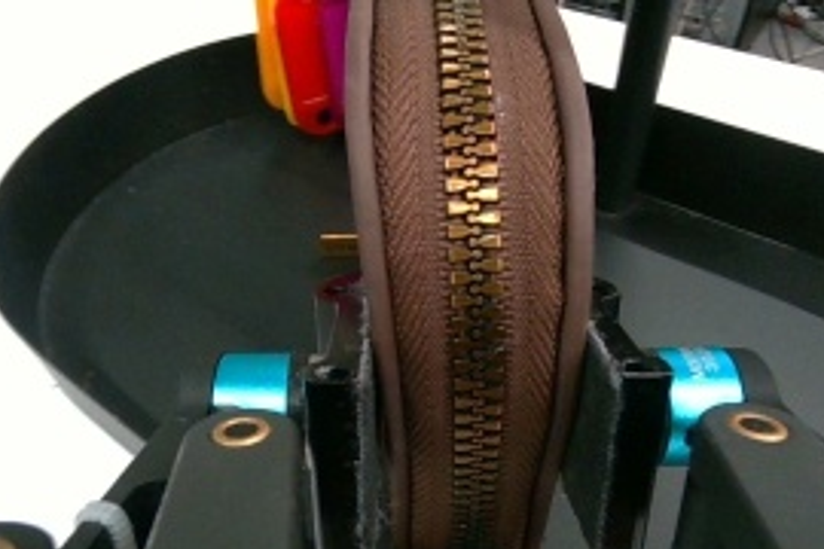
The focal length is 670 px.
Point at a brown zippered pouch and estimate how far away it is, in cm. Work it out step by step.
Location: (468, 138)
Edge pixels: (369, 290), (591, 280)
Size in the image = sqrt((591 - 369)^2 + (290 - 280)^2) = 222 px
Real size: about 2.9 cm
Distance = focal length * real size / size in the image = 670 * 2.9 / 222 = 8.8 cm
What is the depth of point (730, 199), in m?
0.19
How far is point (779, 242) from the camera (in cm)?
18.4
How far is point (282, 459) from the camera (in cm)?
7.0
